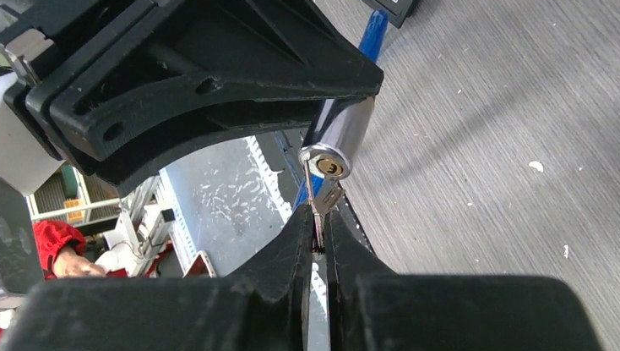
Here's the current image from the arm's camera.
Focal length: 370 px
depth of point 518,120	263 millimeters
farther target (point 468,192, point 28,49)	point 468,192
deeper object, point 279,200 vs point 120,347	point 279,200
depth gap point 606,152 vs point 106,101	115 millimeters
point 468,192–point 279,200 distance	276 millimeters
